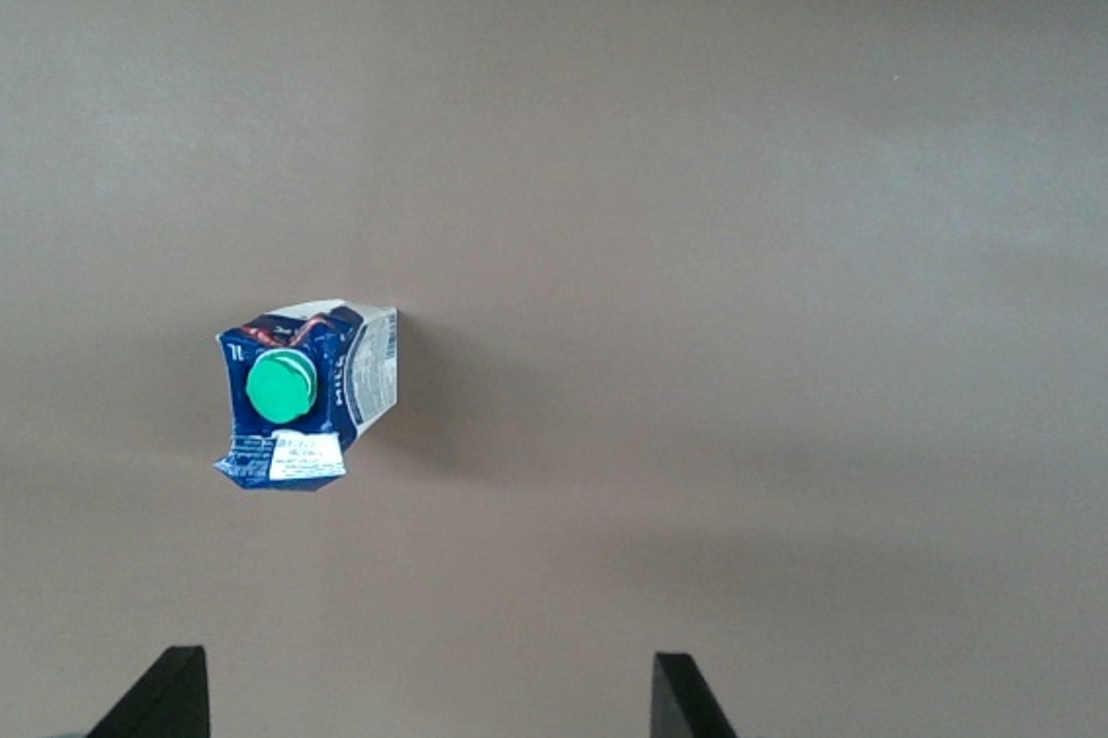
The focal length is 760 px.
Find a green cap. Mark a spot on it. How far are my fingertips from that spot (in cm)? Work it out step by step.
Where the fingertips would meet: pixel (437, 670), depth ≈ 16.4 cm
Green cap: pixel (280, 387), depth ≈ 35.1 cm
Ahead = object depth − fingertip depth = 35.1 − 16.4 = 18.7 cm
Right of the fingertips ≈ -8.5 cm
Down from the fingertips ≈ -6.3 cm
Distance = √(ahead² + right² + down²) = √(18.7² + (-8.5)² + (-6.3)²) = 21.5 cm
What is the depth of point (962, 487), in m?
0.558
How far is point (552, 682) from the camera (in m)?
0.591
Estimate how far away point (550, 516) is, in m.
0.566
